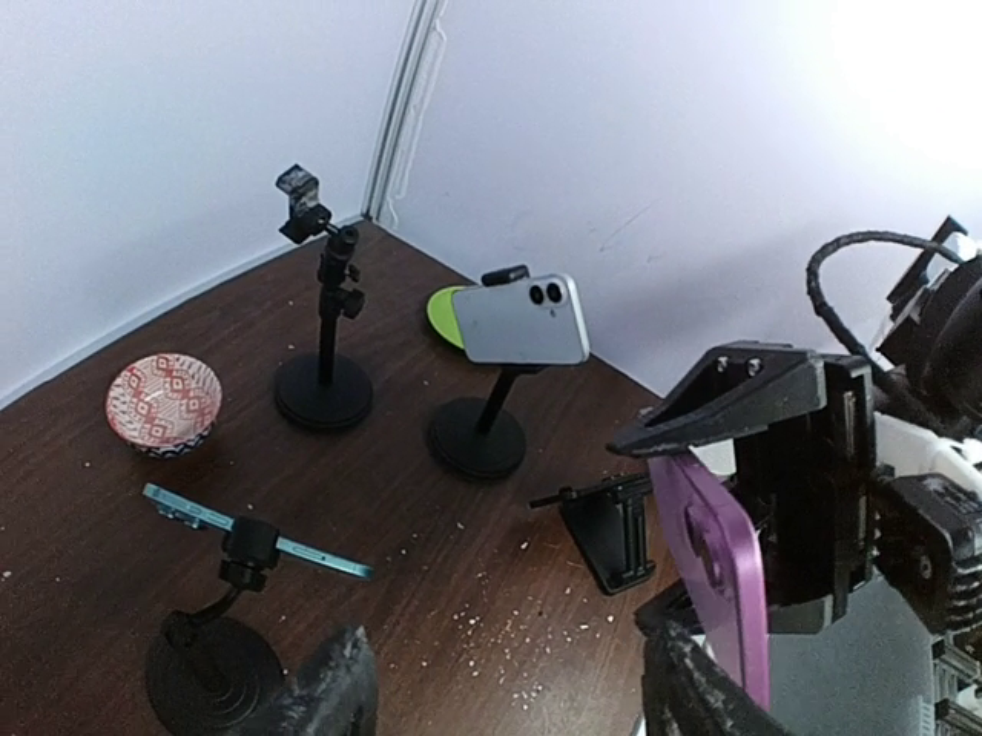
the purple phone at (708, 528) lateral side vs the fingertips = right
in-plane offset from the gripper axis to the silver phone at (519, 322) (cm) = right by 0.7 / down by 3.8
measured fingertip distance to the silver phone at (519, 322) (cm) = 33.6
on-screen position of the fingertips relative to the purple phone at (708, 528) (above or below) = below
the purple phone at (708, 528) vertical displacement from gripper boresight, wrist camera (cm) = up by 0.2
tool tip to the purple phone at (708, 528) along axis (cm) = 3.4
